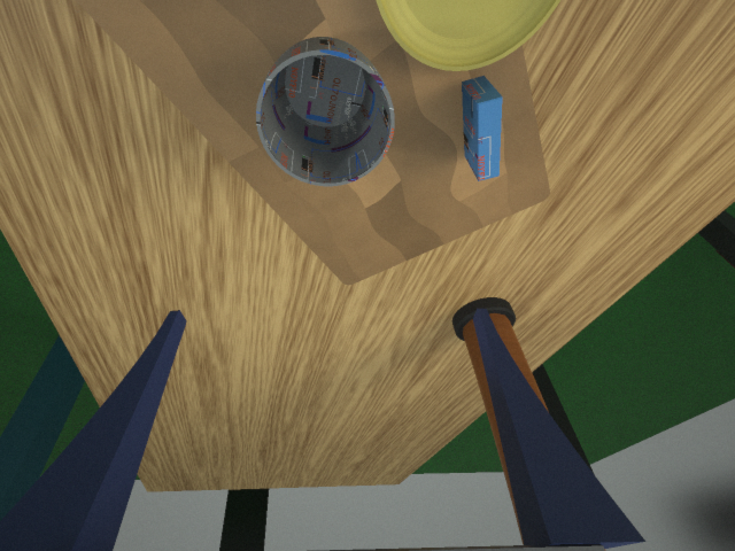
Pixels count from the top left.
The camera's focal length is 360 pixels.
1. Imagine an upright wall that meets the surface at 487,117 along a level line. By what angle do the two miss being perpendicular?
0 deg
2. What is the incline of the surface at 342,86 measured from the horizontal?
0 deg
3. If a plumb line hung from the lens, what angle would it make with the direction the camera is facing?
47 deg
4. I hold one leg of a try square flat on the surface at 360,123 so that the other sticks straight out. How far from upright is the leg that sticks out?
74 deg
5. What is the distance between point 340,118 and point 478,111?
11.1 cm
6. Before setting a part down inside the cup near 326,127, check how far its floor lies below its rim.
6.9 cm
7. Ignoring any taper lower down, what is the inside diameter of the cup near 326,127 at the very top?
8.5 cm
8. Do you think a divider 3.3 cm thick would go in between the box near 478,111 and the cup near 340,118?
yes
